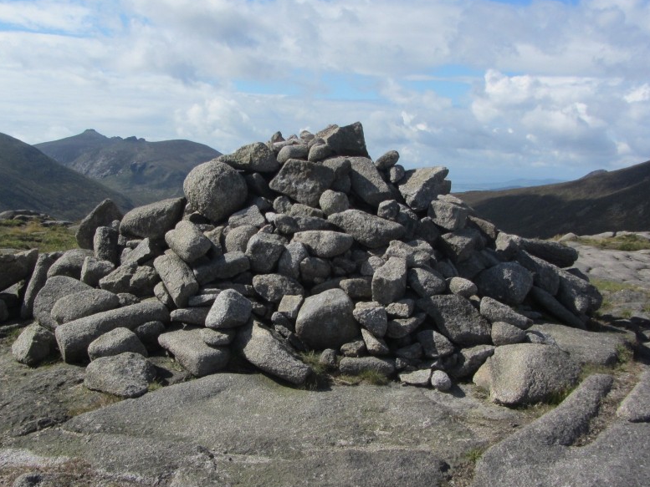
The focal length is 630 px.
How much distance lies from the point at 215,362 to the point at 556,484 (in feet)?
19.8

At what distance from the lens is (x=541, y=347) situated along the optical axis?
36.7 feet

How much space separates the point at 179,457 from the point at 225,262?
5309 mm

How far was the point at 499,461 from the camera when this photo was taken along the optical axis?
8.29 m

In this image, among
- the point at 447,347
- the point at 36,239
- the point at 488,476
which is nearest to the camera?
the point at 488,476

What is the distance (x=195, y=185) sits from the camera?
14839 mm

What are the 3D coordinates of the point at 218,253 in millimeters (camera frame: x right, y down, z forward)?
(-2283, 215, 13466)

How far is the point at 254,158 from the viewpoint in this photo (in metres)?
15.5

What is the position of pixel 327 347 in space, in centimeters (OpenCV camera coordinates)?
(4, 198, 1215)

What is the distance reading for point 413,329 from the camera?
1202 centimetres

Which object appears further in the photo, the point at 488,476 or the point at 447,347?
the point at 447,347

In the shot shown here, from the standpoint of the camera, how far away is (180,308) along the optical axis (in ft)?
41.3

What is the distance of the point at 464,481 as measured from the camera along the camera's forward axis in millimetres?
8029

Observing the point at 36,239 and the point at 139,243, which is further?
the point at 36,239

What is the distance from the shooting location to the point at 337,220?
1396 cm

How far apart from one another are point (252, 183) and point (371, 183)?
2.91 metres

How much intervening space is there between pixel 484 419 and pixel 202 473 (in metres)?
4.43

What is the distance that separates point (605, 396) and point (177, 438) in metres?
6.47

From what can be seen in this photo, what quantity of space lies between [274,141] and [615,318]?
956 centimetres

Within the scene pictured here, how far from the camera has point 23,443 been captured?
28.9ft

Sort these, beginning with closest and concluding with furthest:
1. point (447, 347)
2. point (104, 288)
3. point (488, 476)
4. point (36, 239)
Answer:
point (488, 476) < point (447, 347) < point (104, 288) < point (36, 239)

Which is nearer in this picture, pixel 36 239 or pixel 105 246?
pixel 105 246

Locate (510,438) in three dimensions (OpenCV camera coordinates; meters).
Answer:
(2.51, 2.66, 8.80)
